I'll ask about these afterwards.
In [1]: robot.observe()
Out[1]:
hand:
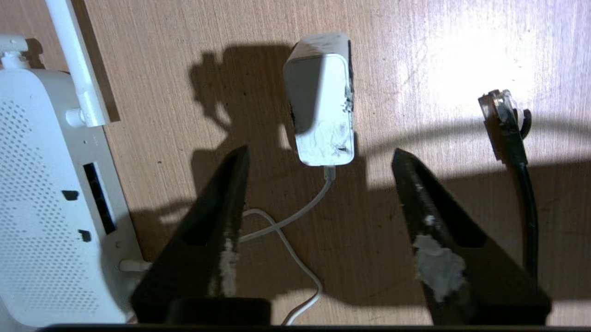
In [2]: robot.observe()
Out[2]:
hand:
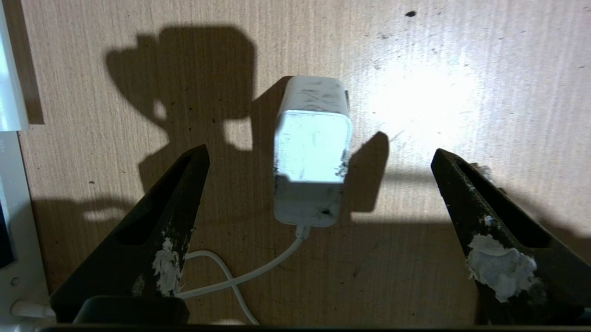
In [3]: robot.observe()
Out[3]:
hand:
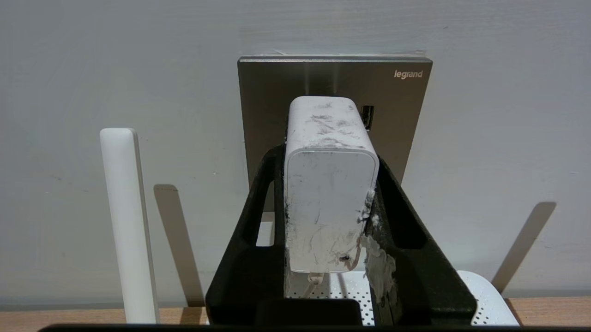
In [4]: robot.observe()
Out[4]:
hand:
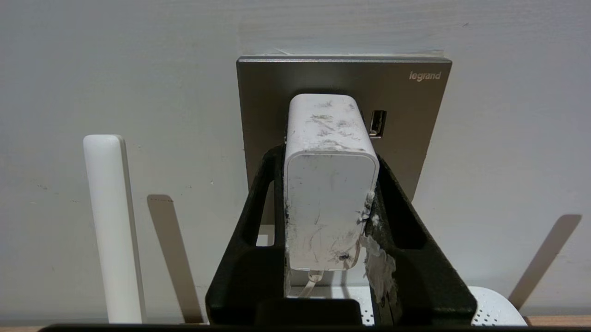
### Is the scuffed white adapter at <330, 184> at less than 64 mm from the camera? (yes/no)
No

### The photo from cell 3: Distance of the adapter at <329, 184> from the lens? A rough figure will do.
Around 103 mm

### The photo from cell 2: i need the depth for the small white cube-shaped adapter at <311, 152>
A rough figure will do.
Around 124 mm

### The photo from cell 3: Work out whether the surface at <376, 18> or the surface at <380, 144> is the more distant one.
The surface at <380, 144>

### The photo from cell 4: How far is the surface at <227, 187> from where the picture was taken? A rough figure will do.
Around 165 mm

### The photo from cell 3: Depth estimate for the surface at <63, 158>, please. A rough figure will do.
Around 169 mm

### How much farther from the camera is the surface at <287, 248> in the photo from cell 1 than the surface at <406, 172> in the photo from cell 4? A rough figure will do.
86 mm

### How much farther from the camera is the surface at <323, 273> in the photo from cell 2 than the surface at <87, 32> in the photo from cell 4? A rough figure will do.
88 mm

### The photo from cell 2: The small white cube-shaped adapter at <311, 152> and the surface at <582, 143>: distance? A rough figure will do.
Around 172 mm

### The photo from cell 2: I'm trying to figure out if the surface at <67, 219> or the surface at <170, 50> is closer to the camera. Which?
The surface at <170, 50>

